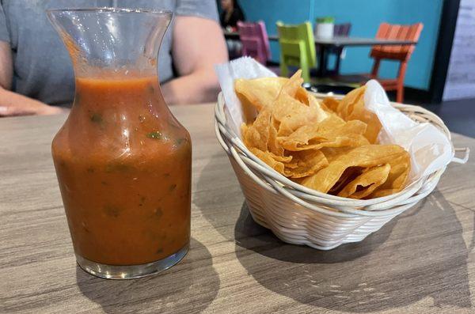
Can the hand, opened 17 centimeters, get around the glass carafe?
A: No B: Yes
B
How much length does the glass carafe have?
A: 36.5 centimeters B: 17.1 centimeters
B
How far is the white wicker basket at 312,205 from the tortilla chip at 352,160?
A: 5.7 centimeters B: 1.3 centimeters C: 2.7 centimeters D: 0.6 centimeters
A
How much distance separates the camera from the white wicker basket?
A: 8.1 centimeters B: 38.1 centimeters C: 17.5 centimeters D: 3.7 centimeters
B
